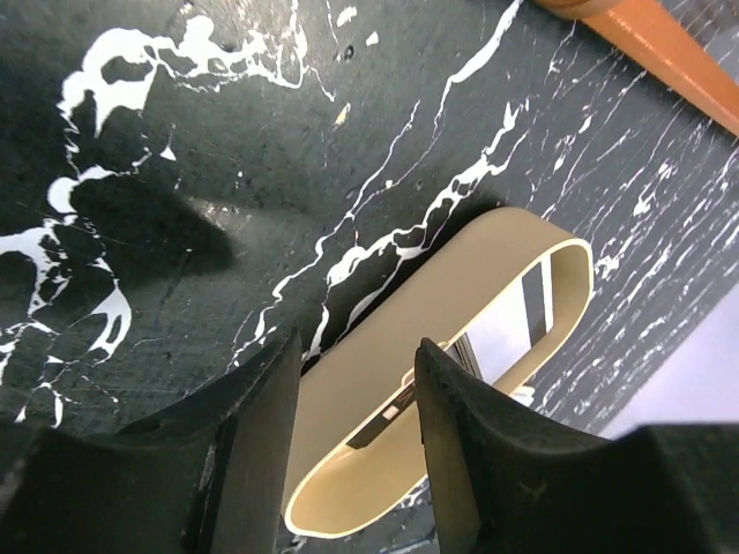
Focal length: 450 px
Q1. Which one is deeper in the image, the spot at pixel <646, 342> or the spot at pixel <333, 156>? Answer in a sentence.
A1. In this photo, of the spot at pixel <333, 156> and the spot at pixel <646, 342>, the more distant one is the spot at pixel <646, 342>.

Q2. which of the spot at pixel <542, 347> and the spot at pixel <219, 283> does the camera see from farther away
Answer in a sentence.
A2. Checking the spot at pixel <542, 347> against the spot at pixel <219, 283>, the farther from the camera turns out to be the spot at pixel <542, 347>.

Q3. Would you say the spot at pixel <462, 176> lies more than 83 millimeters from where the camera is?
A3. Yes.

